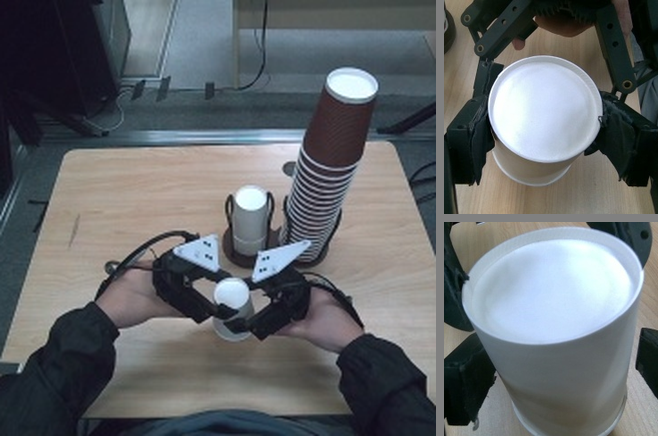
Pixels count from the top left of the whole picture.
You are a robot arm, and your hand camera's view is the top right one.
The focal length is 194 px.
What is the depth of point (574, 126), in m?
0.084
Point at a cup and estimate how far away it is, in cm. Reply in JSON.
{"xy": [544, 120], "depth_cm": 8.4}
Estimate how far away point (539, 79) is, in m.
0.092
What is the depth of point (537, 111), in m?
0.086
